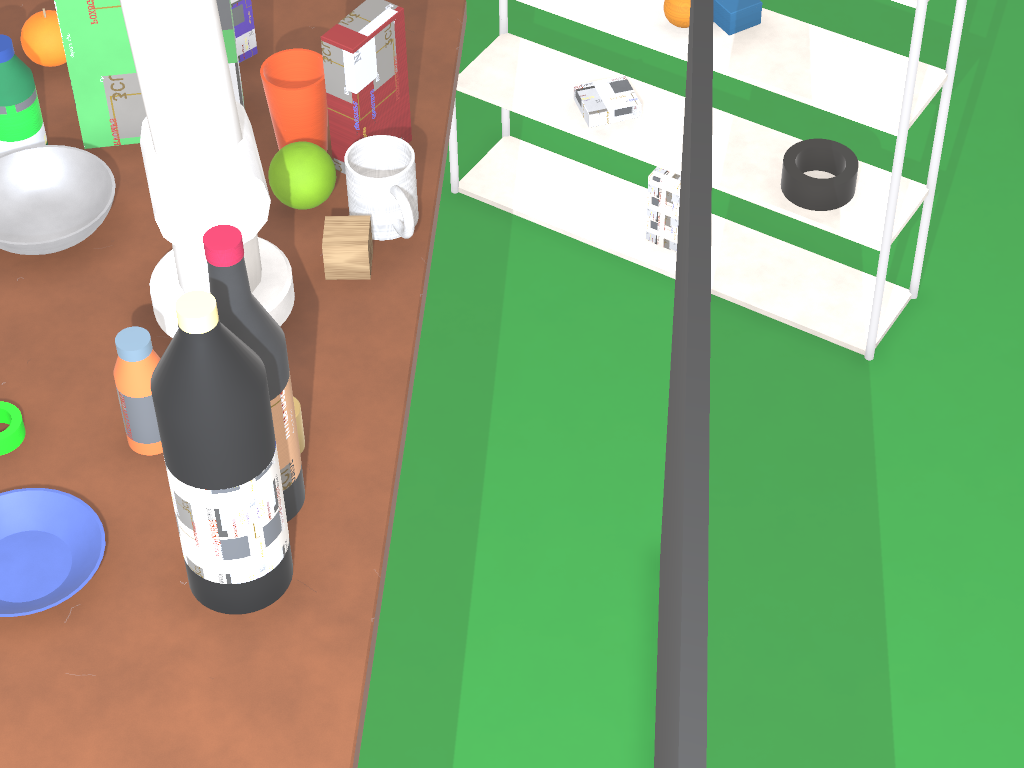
Looking at this photo, what's the depth of the block at (347, 247)? Tell me briefly.
Depth: 2.00 meters.
Looking at this photo, what's the depth of the box at (366, 77)? Tell me briefly.
Depth: 2.05 meters.
Looking at this photo, what's the depth of the cup at (296, 96)? Tell me briefly.
Depth: 2.06 meters.
Looking at this photo, what's the depth of point (56, 3)? Tell me briefly.
Depth: 2.04 meters.
Looking at this photo, what's the depth of the bowl at (51, 198)? Tell me briefly.
Depth: 2.11 meters.
Looking at this photo, what's the depth of point (391, 148)? Tell me briefly.
Depth: 2.06 meters.
Need depth of point (202, 406) from the camera. Tell me briefly.
About 1.57 meters from the camera.
